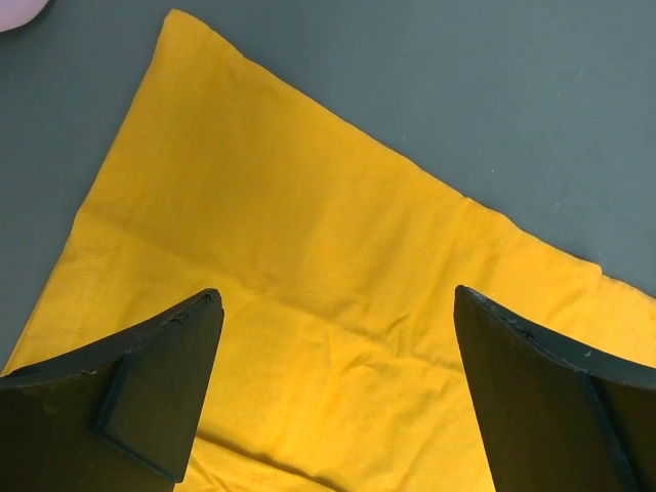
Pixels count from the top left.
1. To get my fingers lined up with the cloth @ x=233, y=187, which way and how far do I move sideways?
Left: 0.053 m.
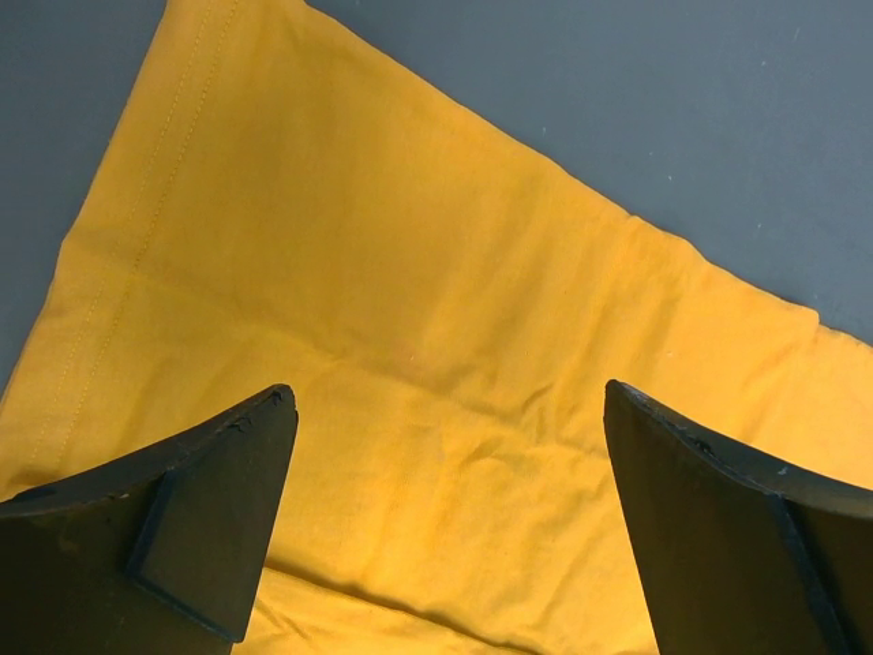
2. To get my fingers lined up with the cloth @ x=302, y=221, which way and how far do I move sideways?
Left: 0.052 m.
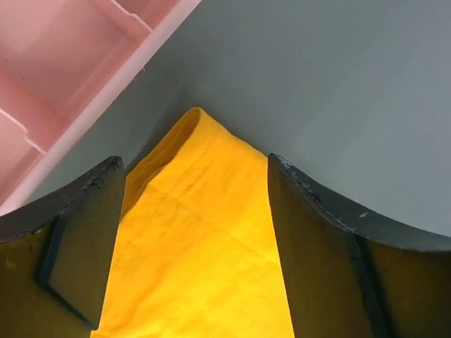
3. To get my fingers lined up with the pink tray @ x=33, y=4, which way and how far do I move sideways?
Left: 0.087 m.
